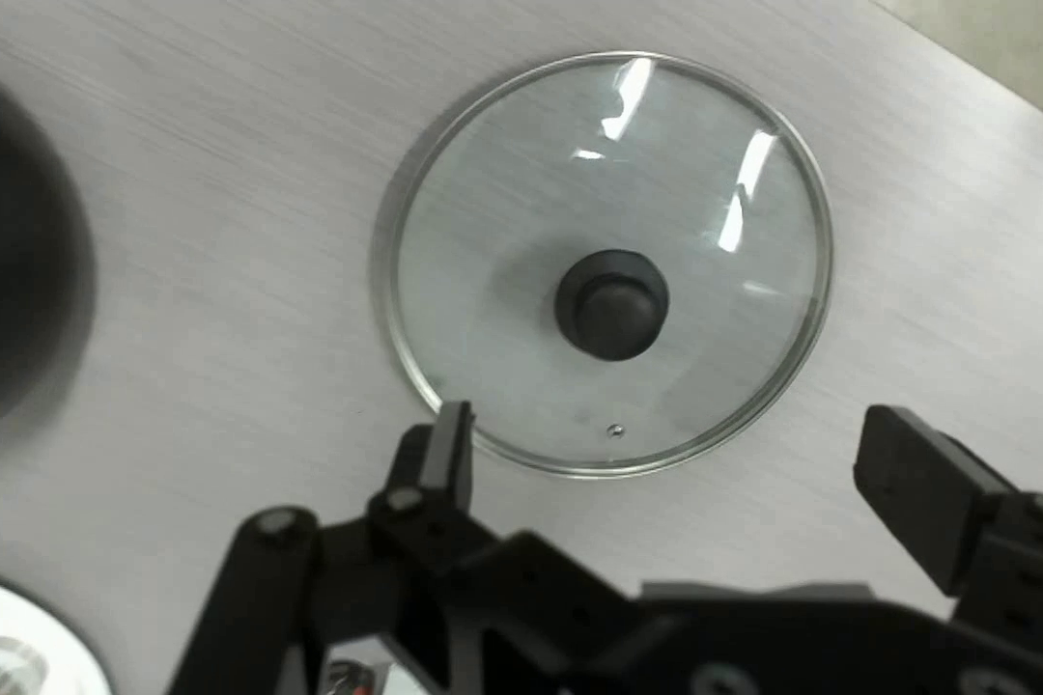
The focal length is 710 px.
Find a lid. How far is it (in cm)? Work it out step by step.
Location: (611, 264)
Opposite edges: (402, 212), (822, 317)
Size in the image = √((822 - 402)² + (317 - 212)²) = 433 px
True size ≈ 24.6 cm
Distance = focal length · true size / size in the image = 710 · 24.6 / 433 = 40.3 cm
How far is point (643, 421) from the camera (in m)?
0.442
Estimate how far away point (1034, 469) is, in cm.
46.0
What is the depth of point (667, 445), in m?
0.450
